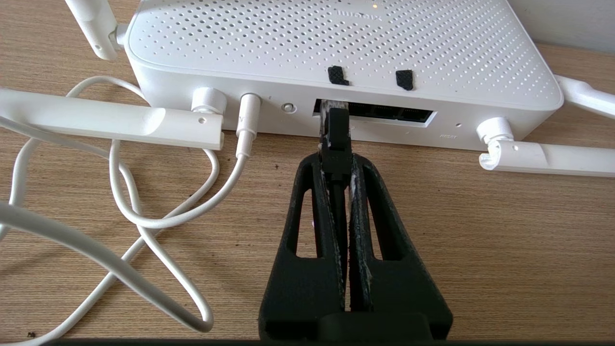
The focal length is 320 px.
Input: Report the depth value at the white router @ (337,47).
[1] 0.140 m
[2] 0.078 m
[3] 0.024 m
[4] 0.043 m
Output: [1]
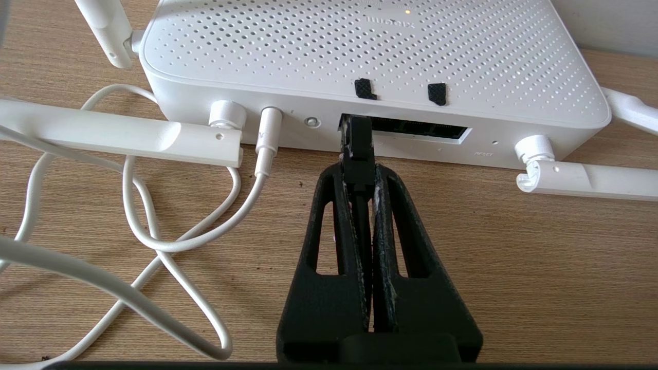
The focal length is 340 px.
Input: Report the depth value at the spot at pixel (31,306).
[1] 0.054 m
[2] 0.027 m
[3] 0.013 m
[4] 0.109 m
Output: [4]
